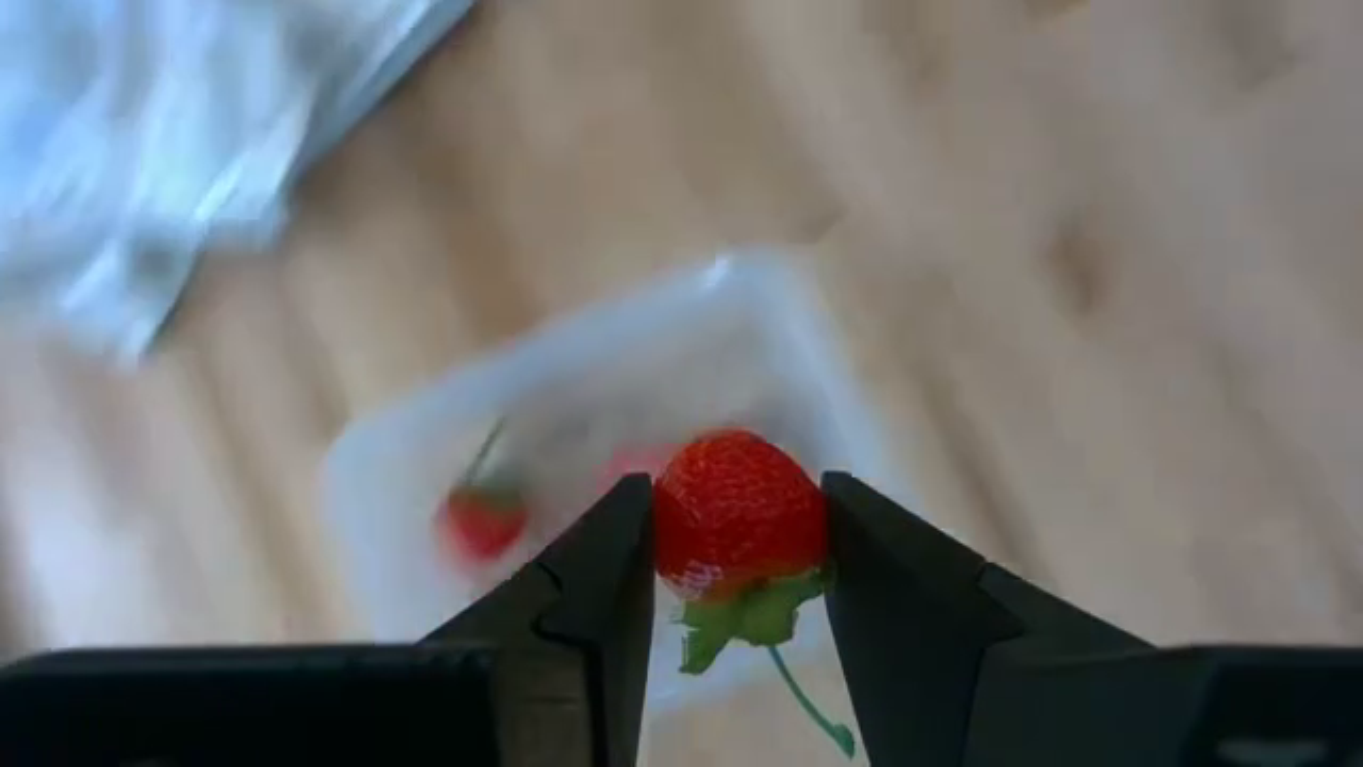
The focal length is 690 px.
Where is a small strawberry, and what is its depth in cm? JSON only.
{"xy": [740, 508], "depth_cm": 9.5}
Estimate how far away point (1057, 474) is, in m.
0.262
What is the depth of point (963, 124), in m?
0.277
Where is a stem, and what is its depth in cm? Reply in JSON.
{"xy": [835, 731], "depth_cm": 25.9}
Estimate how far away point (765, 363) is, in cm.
27.4
